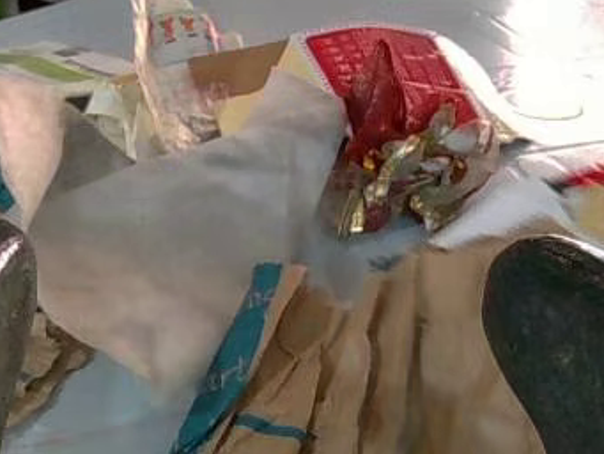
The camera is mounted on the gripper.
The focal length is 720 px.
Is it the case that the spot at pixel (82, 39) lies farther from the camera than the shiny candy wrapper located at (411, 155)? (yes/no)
yes

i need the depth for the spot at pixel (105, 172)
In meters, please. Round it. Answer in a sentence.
Along the camera's viewing axis, the spot at pixel (105, 172) is 0.23 m out.

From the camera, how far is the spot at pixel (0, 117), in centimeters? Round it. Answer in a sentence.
The distance between the lens and the spot at pixel (0, 117) is 15 cm.

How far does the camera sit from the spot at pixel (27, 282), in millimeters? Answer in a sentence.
The distance between the lens and the spot at pixel (27, 282) is 97 mm.

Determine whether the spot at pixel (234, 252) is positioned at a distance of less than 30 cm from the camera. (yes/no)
yes

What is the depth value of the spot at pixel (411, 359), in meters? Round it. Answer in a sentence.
The spot at pixel (411, 359) is at a depth of 0.18 m.

